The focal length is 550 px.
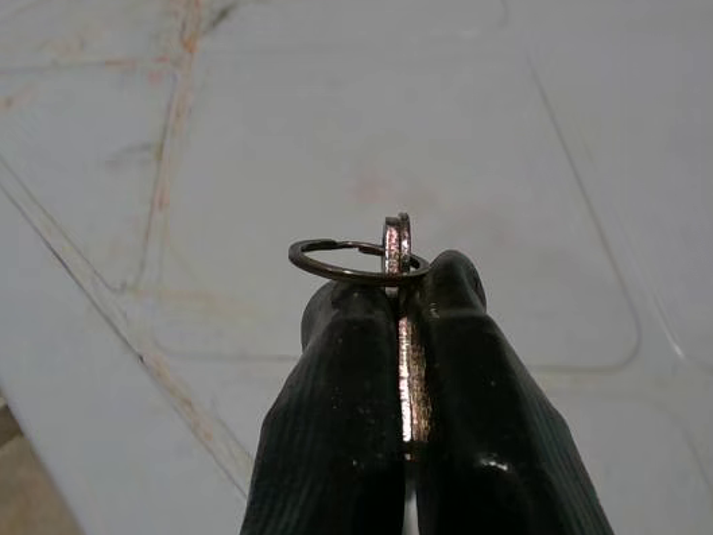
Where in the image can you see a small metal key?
[402,349]

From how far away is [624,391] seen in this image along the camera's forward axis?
102 mm

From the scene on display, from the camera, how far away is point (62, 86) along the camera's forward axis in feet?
0.587

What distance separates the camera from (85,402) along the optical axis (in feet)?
0.370

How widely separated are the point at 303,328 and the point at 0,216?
0.323 ft

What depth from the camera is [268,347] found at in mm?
115

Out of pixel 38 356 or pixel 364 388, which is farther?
pixel 38 356

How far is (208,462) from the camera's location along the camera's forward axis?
10.3 centimetres

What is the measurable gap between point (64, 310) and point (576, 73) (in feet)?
0.487

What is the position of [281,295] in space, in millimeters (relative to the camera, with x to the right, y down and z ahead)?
(-17, 6, 122)

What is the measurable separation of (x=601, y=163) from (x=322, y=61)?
0.088 meters

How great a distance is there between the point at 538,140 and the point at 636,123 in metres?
0.025

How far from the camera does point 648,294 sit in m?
0.113

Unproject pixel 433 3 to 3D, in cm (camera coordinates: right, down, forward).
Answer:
(2.5, -8.7, 17.8)

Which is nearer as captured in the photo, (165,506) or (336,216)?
(165,506)

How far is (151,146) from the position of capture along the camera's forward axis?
0.515ft

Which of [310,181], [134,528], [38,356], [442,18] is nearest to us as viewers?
[134,528]

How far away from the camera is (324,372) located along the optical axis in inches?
2.64
